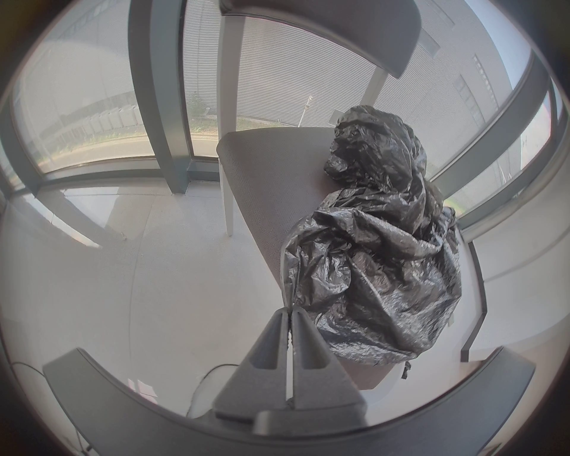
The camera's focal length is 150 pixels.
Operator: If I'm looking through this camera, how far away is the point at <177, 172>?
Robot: 48.6 cm
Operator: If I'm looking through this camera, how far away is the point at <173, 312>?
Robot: 40.0 cm
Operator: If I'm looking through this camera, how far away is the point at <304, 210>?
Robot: 16.3 cm
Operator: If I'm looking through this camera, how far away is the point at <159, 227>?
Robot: 50.1 cm
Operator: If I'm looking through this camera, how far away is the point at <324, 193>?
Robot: 18.2 cm
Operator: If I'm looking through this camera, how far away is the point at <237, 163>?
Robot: 18.2 cm
